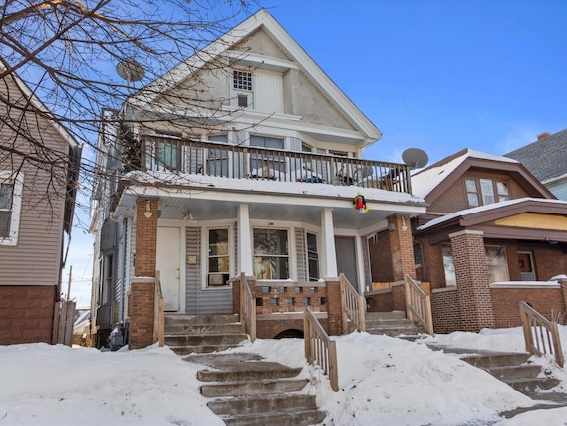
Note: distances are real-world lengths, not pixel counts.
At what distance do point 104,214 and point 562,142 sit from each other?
22.3 m

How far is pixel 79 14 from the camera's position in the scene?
5.95 meters

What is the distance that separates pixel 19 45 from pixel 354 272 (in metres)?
12.7

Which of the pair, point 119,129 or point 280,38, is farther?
point 280,38

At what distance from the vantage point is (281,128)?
1571cm

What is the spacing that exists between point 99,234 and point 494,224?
14982mm

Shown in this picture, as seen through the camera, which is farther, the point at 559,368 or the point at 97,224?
the point at 97,224

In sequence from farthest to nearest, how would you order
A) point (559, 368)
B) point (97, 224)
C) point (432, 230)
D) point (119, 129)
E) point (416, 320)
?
point (97, 224)
point (432, 230)
point (416, 320)
point (559, 368)
point (119, 129)

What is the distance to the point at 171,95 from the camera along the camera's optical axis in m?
6.01

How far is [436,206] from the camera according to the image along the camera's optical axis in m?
17.9

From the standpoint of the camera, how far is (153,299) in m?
11.2

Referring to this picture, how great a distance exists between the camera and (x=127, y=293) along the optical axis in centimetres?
1262

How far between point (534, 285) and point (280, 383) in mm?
10945

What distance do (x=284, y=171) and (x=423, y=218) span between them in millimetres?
6048

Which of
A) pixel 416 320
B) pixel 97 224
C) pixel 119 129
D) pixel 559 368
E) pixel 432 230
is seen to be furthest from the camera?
pixel 97 224

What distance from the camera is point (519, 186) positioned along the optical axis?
19.9 meters

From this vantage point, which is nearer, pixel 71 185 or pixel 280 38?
pixel 71 185

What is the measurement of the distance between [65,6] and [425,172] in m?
17.7

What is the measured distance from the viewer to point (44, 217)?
12.8m

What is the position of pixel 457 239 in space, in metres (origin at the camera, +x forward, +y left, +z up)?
(14.83, -5.08, -0.78)

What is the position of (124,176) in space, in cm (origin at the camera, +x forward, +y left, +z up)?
(677, 215, 50)

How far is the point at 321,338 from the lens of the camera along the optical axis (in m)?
8.07

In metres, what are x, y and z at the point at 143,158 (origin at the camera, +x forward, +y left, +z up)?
(11.33, 3.14, 1.23)
